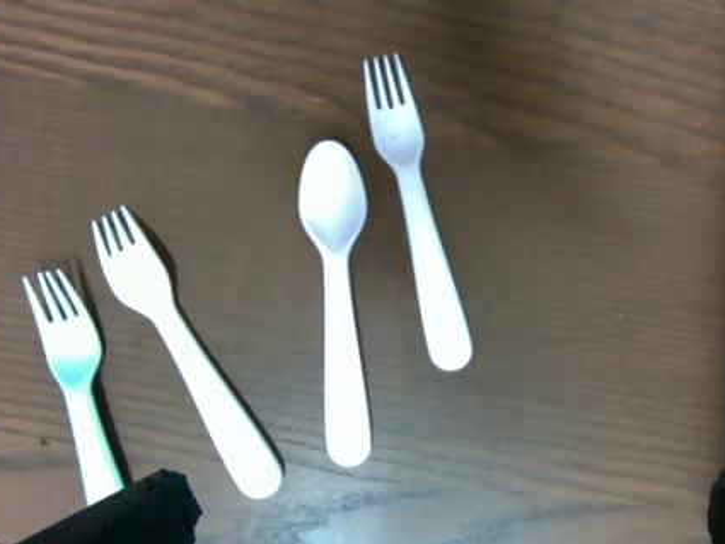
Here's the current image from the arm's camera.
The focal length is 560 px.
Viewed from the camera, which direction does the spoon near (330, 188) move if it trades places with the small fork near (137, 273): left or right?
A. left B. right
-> A
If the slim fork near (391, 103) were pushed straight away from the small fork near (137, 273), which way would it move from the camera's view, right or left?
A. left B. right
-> B
